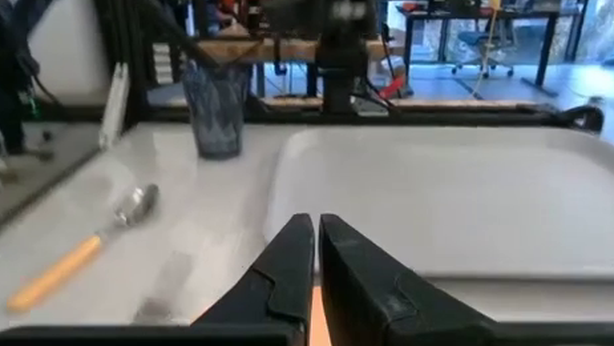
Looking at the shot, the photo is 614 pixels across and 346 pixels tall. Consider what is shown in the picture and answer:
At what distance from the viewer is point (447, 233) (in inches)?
16.99

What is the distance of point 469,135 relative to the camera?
0.696 metres

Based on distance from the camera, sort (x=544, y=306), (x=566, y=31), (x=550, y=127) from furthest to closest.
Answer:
(x=566, y=31) > (x=550, y=127) > (x=544, y=306)

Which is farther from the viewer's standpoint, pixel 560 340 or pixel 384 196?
pixel 384 196

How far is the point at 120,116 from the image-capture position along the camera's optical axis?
2.310 feet

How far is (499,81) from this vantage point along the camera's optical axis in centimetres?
441.9

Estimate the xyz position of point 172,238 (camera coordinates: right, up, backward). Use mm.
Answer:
(-134, -65, -424)

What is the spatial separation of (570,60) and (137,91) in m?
5.399

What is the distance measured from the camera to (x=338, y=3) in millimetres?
506

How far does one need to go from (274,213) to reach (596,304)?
0.924 ft

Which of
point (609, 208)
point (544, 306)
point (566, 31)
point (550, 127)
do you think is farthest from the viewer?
point (566, 31)

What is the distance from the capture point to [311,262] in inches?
3.10

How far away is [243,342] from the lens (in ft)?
0.113

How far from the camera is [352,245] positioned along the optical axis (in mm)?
85

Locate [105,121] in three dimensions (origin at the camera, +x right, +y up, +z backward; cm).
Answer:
(-33.1, 8.4, -69.0)

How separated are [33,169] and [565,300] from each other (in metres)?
0.632

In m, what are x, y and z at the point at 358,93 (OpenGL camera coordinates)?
(0.087, 0.136, -0.747)

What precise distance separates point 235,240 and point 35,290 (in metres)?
0.175

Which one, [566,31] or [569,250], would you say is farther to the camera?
[566,31]

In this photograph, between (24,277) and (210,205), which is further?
(210,205)

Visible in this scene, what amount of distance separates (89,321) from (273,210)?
199 mm

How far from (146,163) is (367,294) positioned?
0.582 m

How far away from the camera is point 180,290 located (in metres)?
0.352
